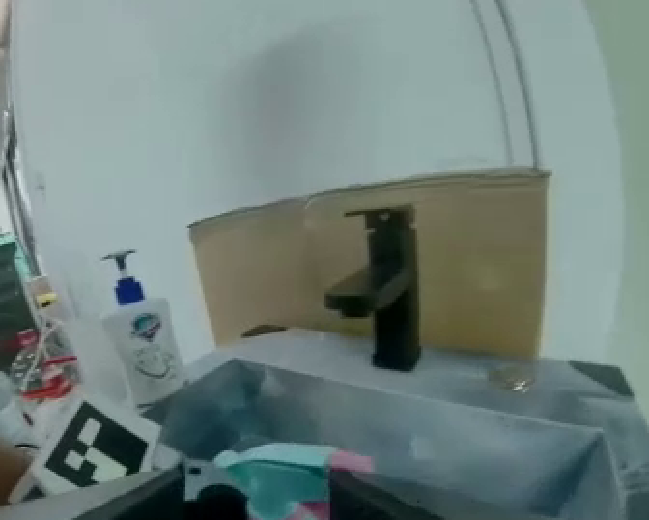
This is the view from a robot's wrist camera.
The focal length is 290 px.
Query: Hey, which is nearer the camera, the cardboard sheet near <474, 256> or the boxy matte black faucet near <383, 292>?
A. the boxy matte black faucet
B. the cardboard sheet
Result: A
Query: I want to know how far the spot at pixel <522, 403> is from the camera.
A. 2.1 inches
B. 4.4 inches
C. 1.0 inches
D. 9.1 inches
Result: D
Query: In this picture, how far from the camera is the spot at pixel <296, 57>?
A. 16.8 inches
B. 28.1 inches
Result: A
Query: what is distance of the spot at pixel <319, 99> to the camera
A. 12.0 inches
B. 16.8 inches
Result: B
